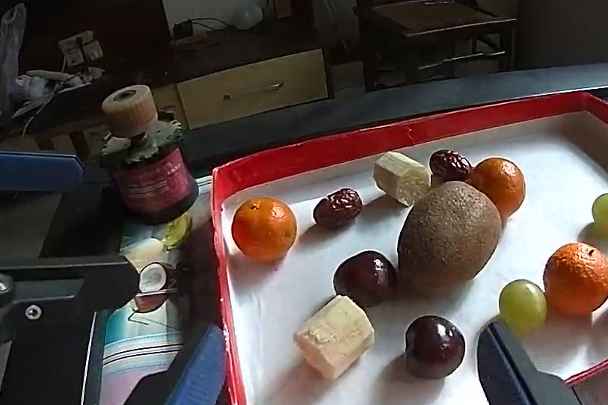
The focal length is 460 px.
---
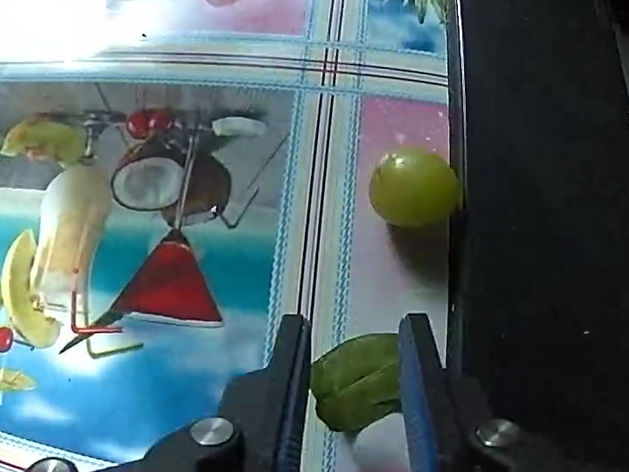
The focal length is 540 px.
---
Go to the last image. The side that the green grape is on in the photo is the right.
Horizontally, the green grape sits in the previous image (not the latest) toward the right.
